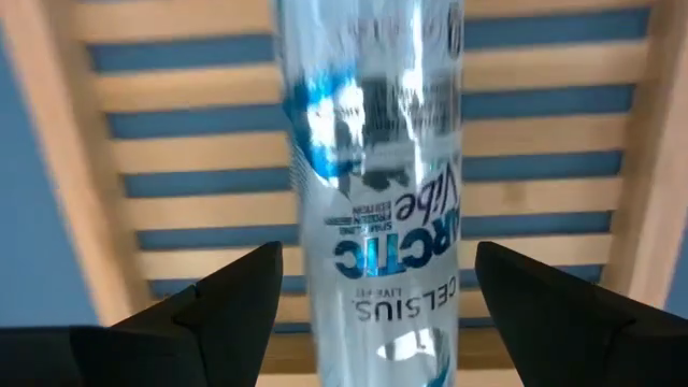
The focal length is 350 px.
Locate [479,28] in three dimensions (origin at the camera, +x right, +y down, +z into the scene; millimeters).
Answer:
(52, -66, 136)

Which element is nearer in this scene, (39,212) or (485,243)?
(485,243)

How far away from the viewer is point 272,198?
6.30 inches

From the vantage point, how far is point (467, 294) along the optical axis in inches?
6.72

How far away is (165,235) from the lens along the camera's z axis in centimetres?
16.9

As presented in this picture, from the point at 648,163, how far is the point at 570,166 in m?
0.03

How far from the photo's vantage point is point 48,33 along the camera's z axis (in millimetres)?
128

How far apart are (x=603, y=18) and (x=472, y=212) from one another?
0.297 feet

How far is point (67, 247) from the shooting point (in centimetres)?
17.7

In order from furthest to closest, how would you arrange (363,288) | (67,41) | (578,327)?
(67,41) → (363,288) → (578,327)

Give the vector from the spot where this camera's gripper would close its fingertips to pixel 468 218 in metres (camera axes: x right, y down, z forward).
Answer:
(0.046, -0.009, 0.051)

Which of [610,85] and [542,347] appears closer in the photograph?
[542,347]

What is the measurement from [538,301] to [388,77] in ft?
0.20

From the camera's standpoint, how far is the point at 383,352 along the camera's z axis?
0.11m

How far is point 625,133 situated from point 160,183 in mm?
207

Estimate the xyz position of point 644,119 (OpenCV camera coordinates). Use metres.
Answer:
(0.121, -0.031, 0.140)

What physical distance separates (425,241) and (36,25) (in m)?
0.16

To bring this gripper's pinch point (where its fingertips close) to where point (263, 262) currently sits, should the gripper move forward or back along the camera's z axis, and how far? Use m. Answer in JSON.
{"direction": "back", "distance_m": 0.020}

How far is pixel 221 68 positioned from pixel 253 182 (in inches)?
1.98

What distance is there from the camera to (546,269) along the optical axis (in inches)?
3.31

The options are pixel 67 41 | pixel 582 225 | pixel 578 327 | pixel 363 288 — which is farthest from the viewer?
pixel 582 225

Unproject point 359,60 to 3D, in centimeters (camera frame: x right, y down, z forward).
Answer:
(0.3, -3.3, 8.4)

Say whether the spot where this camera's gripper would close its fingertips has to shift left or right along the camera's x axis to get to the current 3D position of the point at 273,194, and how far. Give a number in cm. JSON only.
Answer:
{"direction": "left", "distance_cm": 4.4}

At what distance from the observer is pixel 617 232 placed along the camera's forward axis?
0.513 ft

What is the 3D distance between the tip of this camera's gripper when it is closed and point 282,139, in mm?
72

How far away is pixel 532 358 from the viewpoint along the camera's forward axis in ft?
0.26

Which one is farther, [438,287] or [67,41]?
[67,41]
